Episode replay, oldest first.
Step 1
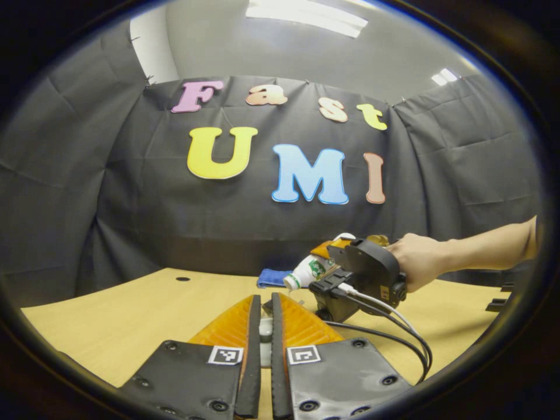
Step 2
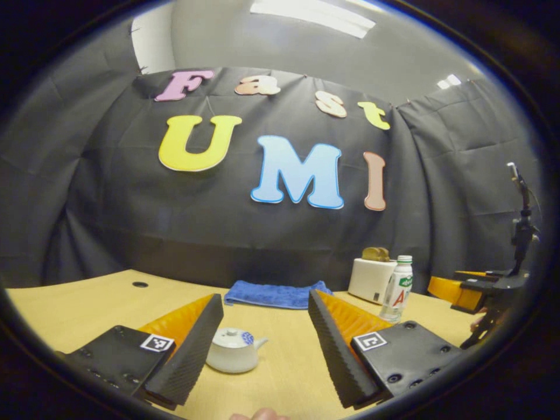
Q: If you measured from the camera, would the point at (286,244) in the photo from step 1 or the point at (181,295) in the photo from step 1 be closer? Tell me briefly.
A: It's the point at (181,295) in the photo from step 1.
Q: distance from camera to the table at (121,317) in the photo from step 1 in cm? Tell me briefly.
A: Around 21.3 cm.
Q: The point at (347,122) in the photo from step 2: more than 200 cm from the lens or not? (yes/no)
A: No.
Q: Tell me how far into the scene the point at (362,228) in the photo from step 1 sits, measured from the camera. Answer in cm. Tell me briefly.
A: Close to 88.0 cm.
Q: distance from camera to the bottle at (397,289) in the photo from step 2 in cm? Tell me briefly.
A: The camera is 34.7 cm from the bottle at (397,289) in the photo from step 2.
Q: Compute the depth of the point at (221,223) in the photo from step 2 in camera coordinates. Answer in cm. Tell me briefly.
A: Close to 64.7 cm.
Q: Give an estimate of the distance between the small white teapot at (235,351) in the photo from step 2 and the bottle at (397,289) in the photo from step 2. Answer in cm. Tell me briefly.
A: 38.6 cm or so.
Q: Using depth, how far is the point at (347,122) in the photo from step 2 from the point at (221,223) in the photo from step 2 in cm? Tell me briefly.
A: My estimate is 87.7 cm.
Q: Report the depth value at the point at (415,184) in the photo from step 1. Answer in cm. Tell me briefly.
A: 92.8 cm or so.
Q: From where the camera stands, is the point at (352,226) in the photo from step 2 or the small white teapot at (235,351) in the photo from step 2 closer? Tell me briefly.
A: That's the small white teapot at (235,351) in the photo from step 2.
